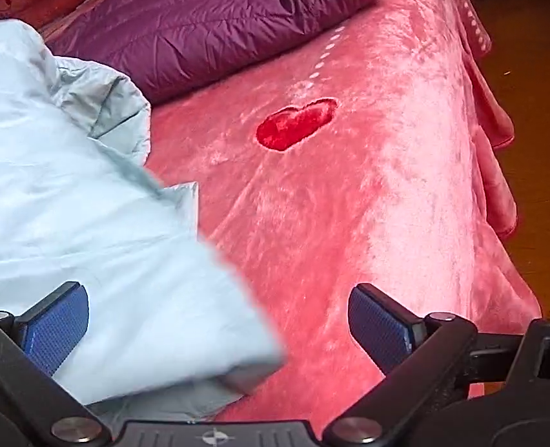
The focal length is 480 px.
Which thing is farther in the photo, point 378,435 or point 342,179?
point 342,179

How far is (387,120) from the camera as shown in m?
0.310

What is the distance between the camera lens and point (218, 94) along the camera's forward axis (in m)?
0.419

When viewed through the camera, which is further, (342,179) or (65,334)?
(342,179)

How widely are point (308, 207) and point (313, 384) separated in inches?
4.06

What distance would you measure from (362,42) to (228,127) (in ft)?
0.437

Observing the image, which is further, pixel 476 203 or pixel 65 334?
pixel 476 203

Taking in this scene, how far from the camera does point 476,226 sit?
0.326 m

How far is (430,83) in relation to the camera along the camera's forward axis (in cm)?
37.0

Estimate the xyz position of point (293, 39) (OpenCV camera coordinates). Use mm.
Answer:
(19, -164, 407)

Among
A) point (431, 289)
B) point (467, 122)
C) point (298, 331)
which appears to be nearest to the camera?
point (298, 331)

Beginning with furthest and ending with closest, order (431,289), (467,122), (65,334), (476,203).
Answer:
(467,122) → (476,203) → (431,289) → (65,334)

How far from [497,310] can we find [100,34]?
0.471 m

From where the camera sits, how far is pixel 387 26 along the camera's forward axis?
0.395 m

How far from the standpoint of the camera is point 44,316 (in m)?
0.097

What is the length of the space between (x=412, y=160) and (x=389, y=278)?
0.093 metres

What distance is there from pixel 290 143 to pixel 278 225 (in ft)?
0.240

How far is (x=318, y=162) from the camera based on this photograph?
0.289 metres

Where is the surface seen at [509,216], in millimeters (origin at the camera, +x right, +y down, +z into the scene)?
(241, -2, 449)

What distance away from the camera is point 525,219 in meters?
0.690

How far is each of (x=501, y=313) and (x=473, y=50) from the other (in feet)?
1.758

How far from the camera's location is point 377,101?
1.054 ft

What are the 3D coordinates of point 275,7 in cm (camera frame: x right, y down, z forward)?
(0.3, -19.5, 40.4)
